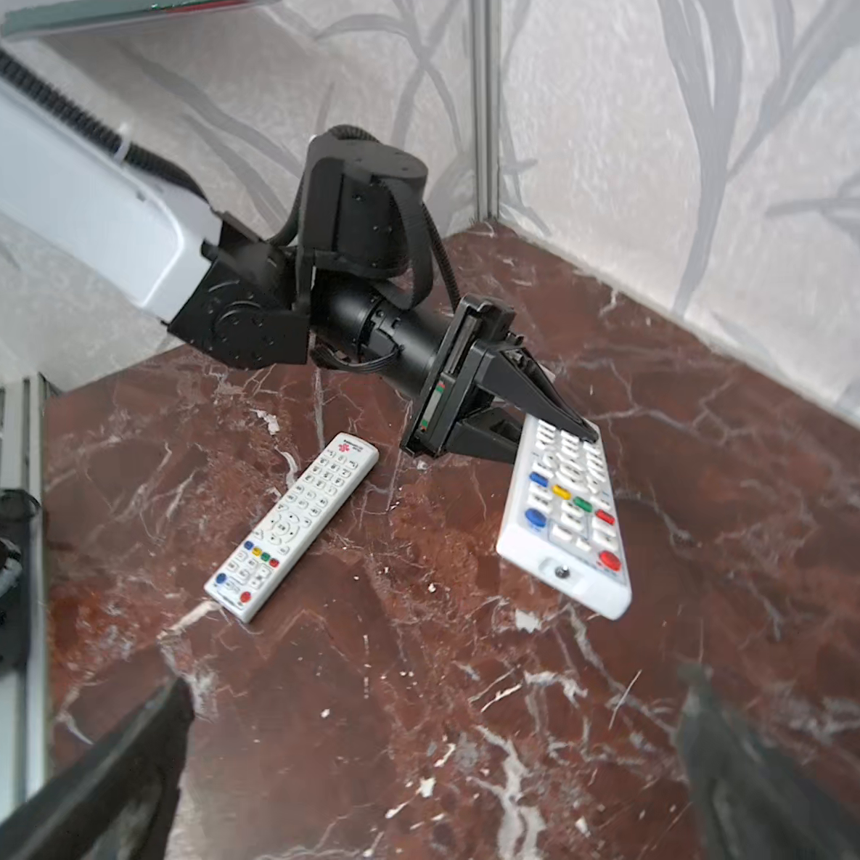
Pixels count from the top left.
Straight-line distance, gripper fingertips to the white remote control near (570, 509)? Measure in millimeters. No need to be exact. Just the number. -> 125
